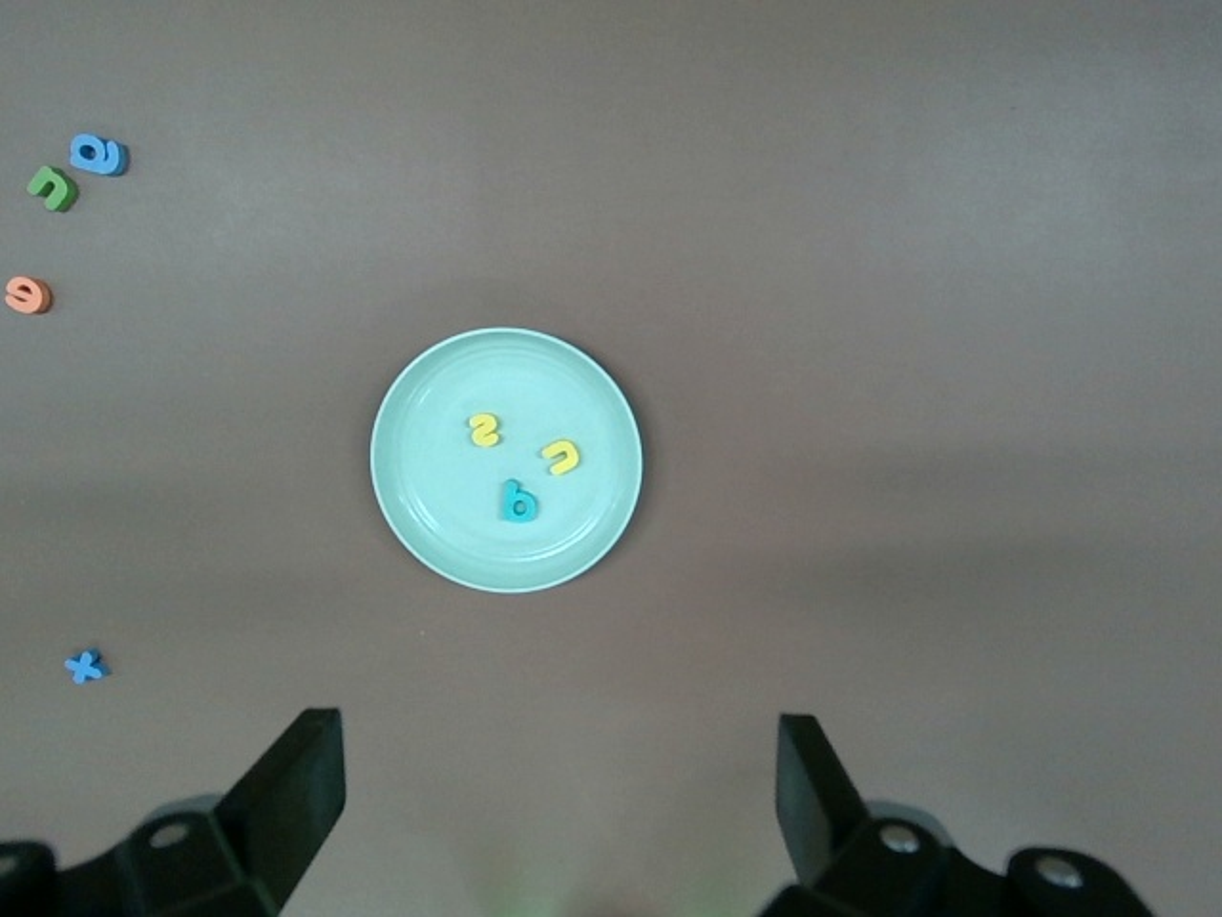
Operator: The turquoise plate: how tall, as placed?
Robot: 0.020 m
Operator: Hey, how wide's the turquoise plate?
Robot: 0.199 m
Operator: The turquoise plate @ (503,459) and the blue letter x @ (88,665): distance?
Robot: 0.387 m
